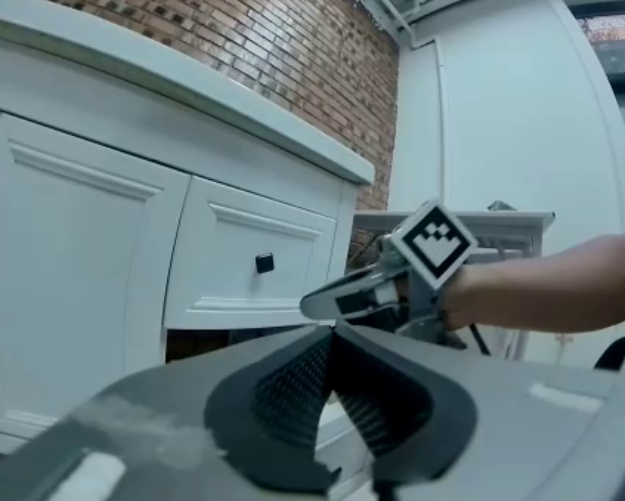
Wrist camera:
Q1. Determine whether the spot at (176, 151) is located at a distance greater than 15 centimetres from the camera.
A1. yes

Q2. What's the depth to the spot at (407, 157)? Spell it out.
A2. one hundred twenty-six centimetres

Q3. Compute the depth of the spot at (313, 247) in camera coordinates. Spell it out.
A3. forty-three centimetres

Q4. I need to know which is nearer the camera, the spot at (438, 392) or the spot at (234, 246).
A4. the spot at (438, 392)

Q5. Based on this photo, what's the distance between the spot at (234, 246) and the spot at (407, 157)? Spell it out.
A5. one hundred thirty-one centimetres

